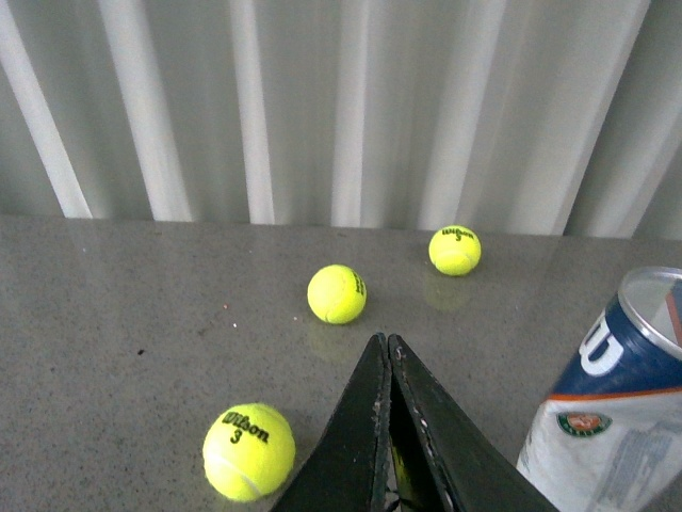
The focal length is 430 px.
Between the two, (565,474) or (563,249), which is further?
(563,249)

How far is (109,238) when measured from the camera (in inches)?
24.83

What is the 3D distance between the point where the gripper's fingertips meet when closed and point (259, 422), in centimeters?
24.5

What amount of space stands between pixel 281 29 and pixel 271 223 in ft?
0.934

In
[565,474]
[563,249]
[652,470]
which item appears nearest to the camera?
[652,470]

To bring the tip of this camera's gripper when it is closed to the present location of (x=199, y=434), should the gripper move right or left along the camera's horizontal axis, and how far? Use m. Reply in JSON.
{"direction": "left", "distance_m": 0.133}

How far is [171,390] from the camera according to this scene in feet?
1.345

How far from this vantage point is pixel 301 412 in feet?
1.307

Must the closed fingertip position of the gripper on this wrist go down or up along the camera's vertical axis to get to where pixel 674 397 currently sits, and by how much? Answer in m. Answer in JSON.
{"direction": "down", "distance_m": 0.047}

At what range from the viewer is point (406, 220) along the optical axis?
71.9 cm

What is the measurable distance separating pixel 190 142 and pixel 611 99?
595 millimetres

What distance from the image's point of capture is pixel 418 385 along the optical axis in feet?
0.260

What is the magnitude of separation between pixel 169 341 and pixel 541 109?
58.3 centimetres

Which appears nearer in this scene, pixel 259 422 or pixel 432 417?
pixel 432 417

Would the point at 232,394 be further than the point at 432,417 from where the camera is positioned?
Yes

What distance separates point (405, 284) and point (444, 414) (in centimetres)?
51.3

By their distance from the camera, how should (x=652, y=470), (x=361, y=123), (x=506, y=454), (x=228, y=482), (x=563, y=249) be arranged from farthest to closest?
(x=563, y=249) > (x=361, y=123) > (x=506, y=454) > (x=228, y=482) > (x=652, y=470)

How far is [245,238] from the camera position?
653 millimetres

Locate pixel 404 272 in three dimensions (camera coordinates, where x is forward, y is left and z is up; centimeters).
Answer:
(60.3, -9.0, -1.4)

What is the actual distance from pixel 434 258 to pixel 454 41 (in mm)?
288

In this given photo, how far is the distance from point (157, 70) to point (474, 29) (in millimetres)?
413

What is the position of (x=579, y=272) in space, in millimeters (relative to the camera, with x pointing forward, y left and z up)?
(633, -357, -15)

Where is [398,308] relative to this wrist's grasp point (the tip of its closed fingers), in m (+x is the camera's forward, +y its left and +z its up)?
(0.433, -0.063, -0.037)

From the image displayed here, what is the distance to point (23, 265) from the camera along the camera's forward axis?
56.5cm

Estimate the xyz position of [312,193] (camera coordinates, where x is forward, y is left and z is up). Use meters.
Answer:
(0.698, 0.046, 0.113)

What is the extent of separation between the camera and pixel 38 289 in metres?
0.525

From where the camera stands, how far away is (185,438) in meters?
0.368
